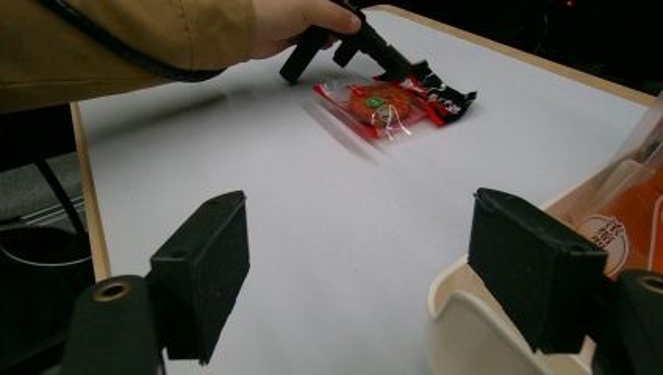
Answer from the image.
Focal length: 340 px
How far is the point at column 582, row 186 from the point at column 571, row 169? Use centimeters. 11 cm
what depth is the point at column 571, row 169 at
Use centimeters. 29 cm
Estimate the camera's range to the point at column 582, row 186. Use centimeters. 20 cm
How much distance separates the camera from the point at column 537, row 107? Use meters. 0.36 m
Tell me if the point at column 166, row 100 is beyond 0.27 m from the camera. Yes
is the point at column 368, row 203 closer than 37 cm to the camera Yes
